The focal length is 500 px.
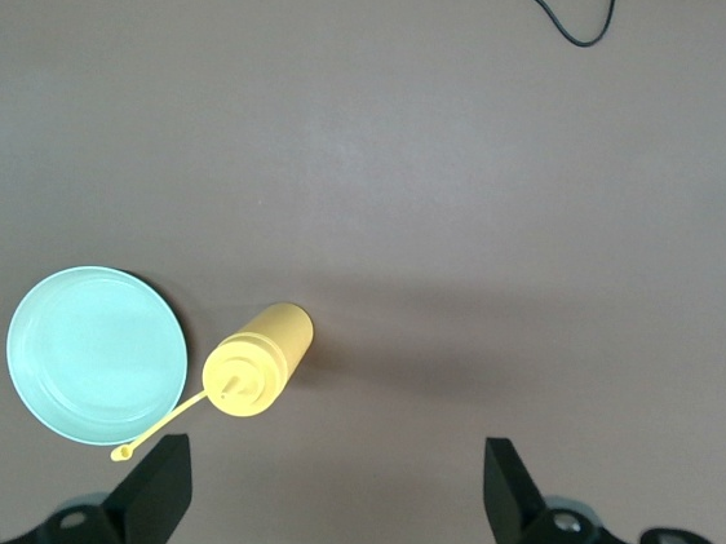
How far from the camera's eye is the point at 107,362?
565 mm

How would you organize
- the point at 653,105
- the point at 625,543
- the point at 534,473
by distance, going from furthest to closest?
1. the point at 534,473
2. the point at 653,105
3. the point at 625,543

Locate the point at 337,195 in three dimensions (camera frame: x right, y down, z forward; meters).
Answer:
(-0.026, -0.081, 0.533)

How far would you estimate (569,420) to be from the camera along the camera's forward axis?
54.6 cm

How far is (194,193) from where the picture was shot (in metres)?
0.542

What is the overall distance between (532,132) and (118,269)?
472 millimetres

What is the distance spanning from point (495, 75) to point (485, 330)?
0.879 feet

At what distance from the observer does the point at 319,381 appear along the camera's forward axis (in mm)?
558

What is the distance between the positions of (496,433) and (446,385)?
7.9 cm

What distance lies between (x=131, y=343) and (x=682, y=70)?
65.5 centimetres

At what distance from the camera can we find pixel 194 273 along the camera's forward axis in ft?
1.812

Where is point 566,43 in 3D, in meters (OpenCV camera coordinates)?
(0.209, -0.235, 0.502)

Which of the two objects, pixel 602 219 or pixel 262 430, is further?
pixel 262 430

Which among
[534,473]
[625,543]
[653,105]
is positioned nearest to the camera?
[625,543]

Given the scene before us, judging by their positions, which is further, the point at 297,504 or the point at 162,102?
the point at 297,504

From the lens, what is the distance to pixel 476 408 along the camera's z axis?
1.805ft

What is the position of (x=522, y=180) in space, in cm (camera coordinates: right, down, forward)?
(16.8, -9.7, 52.0)

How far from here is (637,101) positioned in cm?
50.5

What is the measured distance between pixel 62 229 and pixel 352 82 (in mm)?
356

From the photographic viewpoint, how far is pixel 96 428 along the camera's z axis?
1.852 ft

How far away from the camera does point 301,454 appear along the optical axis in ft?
1.866

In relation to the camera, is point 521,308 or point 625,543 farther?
point 521,308

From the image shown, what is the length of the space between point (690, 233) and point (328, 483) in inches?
18.95
